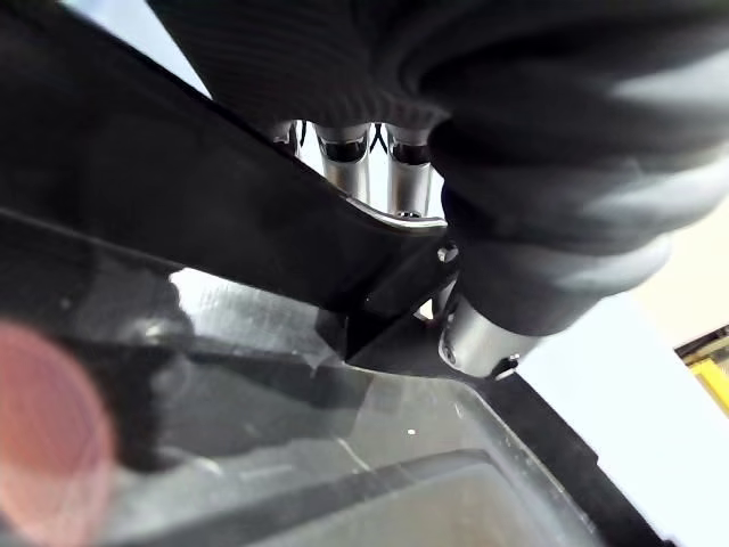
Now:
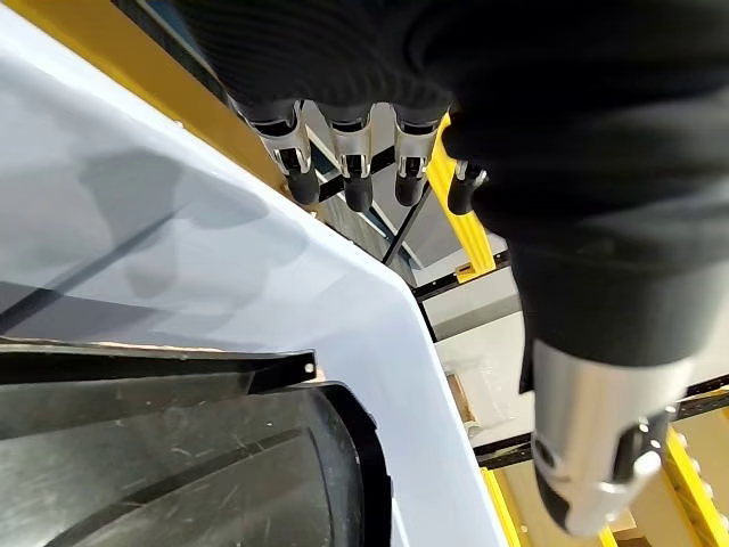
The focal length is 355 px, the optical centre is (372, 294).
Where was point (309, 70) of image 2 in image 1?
on the gripper
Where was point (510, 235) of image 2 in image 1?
on the gripper
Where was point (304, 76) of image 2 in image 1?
on the gripper
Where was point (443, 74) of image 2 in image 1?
on the gripper
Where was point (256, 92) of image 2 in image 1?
on the gripper
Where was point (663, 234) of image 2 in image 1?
moved
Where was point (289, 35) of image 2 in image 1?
on the gripper
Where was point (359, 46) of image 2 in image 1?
on the gripper
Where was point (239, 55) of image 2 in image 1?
on the gripper
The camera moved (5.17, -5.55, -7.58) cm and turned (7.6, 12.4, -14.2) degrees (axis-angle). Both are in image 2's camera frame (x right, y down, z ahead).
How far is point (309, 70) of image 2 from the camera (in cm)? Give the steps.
In image 1: it moves with the camera, so can't triangulate
Depth ≈ 7.5 cm
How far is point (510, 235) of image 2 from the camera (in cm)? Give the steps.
In image 1: it moves with the camera, so can't triangulate
Depth ≈ 6.2 cm
